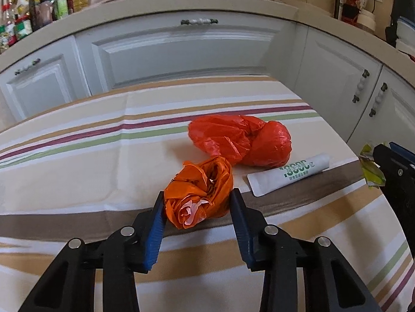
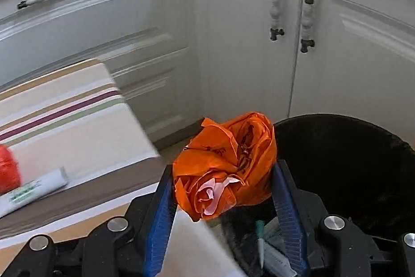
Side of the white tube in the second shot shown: left.
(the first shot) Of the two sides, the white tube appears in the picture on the right.
